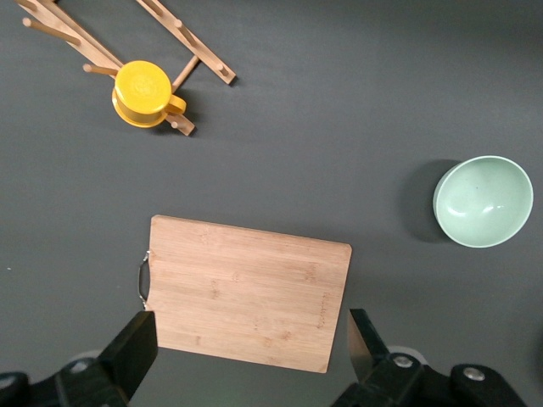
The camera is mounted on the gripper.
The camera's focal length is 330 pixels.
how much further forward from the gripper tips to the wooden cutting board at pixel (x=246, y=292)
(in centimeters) 38.2
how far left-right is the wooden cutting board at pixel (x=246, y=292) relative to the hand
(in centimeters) left by 3.7
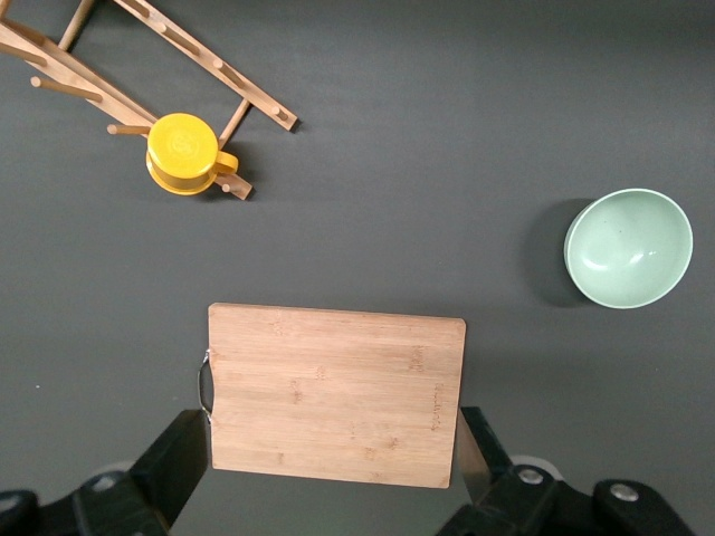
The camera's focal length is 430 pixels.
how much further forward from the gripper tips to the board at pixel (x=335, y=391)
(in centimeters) 39.6
